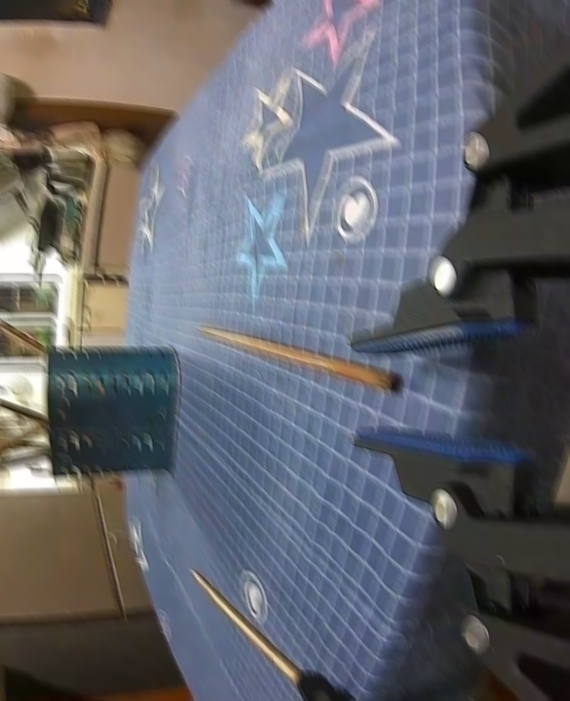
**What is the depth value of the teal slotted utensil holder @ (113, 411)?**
It's roughly 15.8 in from the lens.

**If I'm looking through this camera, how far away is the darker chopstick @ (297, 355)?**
8.3 in, roughly.

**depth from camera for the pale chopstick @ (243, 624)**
I'd estimate 10.4 in.

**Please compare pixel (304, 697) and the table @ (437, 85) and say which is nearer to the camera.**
The table @ (437, 85).

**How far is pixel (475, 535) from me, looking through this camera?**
Looks like 2.6 in.

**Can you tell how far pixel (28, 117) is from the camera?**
42.3 in from the camera.

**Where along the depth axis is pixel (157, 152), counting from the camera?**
It's about 24.2 in away.

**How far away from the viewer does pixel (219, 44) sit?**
About 51.2 in from the camera.

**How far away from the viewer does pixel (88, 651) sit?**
Maybe 29.6 in.

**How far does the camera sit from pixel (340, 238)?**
The camera is 7.5 in from pixel (340, 238).

